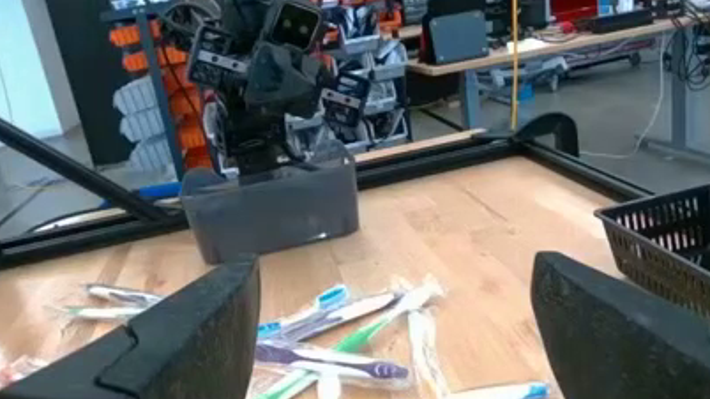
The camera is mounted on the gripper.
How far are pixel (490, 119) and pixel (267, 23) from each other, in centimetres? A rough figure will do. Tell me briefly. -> The real-world distance between pixel (490, 119) and pixel (267, 23) is approximately 332 centimetres.
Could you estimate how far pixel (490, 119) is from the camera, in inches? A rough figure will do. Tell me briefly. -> Seen from the camera, pixel (490, 119) lies at a depth of 146 inches.
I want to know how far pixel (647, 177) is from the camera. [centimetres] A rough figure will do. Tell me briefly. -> The distance from the camera to pixel (647, 177) is 285 centimetres.
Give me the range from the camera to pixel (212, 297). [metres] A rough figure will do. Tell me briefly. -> Pixel (212, 297) lies at roughly 0.08 metres from the camera.
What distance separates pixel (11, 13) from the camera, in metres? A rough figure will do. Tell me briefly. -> Pixel (11, 13) is at a depth of 4.73 metres.
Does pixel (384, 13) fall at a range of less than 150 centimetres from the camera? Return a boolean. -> false
